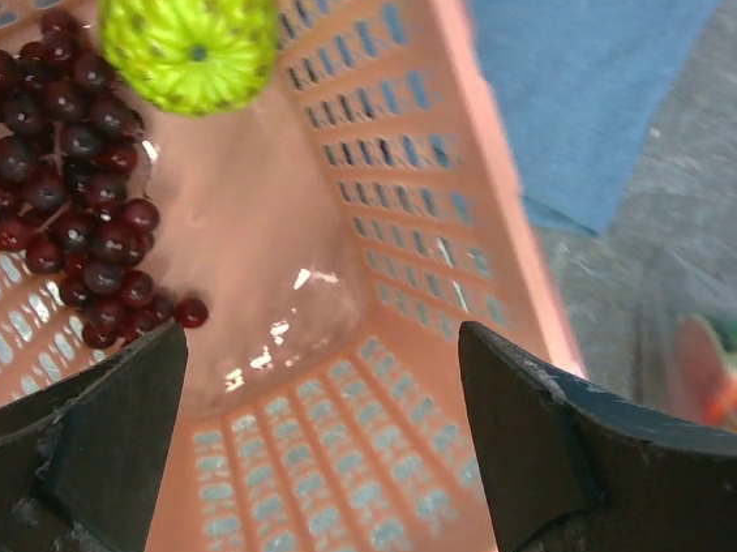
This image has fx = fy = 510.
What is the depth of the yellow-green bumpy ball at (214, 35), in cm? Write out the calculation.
Real size ≈ 7.3 cm
Edges: (101, 35), (275, 35)
Size in the image = 275 - 101 = 174 px
Depth = focal length * real size / size in the image = 510 * 7.3 / 174 = 21.4 cm
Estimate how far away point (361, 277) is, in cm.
32.1
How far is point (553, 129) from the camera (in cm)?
33.5
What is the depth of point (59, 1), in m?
0.23
